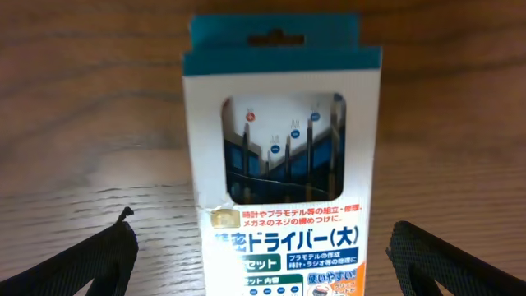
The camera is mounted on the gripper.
> Looking down the gripper's axis, how far ahead of the tips is the small blue-and-white screwdriver-set box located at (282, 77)?
about 1.2 inches
> Need the left-right offset of the small blue-and-white screwdriver-set box wrt the fingertips.
0.3 inches to the right
> up or down in the picture so the gripper points at the small blue-and-white screwdriver-set box
up
